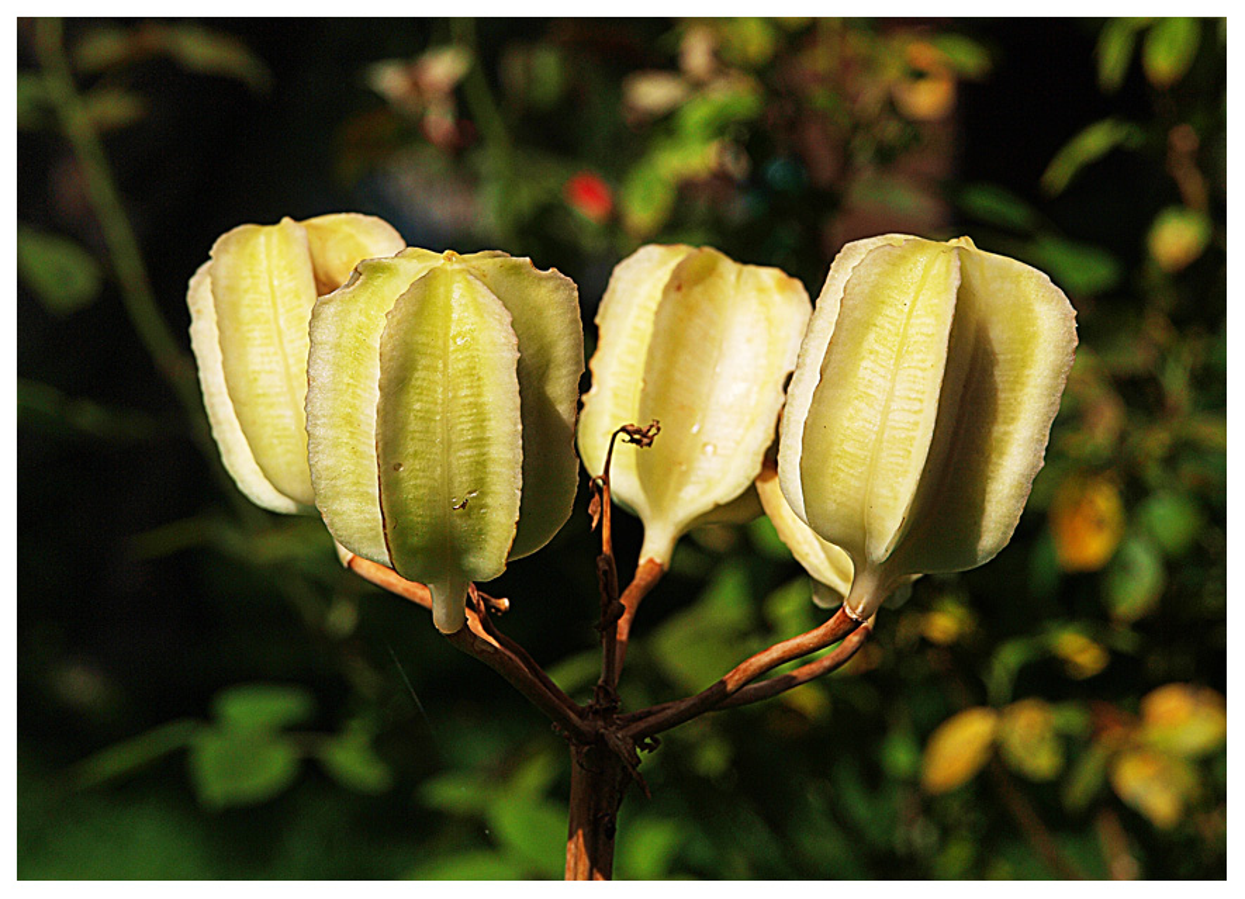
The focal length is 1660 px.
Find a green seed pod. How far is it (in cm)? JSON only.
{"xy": [445, 414], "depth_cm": 15.1}
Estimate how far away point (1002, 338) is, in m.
0.154
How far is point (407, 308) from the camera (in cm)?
14.9
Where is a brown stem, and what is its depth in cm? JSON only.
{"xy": [488, 650], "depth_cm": 15.5}
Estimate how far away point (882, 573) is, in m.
0.158
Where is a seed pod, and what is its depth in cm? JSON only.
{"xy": [922, 407], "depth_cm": 15.3}
